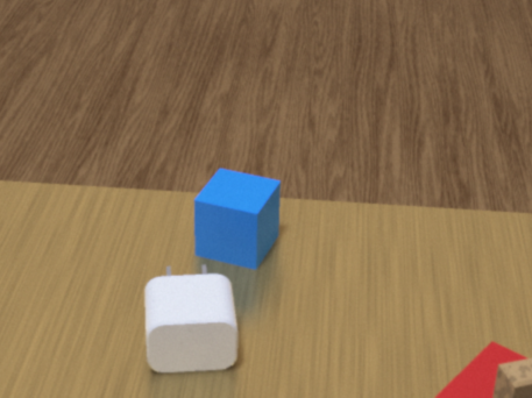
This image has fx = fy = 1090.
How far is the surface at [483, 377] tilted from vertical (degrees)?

about 90 deg

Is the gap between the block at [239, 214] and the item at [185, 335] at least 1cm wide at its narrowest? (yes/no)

yes

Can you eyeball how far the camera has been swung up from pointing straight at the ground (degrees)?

about 58 deg

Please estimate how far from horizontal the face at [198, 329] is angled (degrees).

about 90 deg

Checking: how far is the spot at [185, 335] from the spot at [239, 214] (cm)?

about 6cm

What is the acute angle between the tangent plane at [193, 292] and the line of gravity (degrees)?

about 90 deg

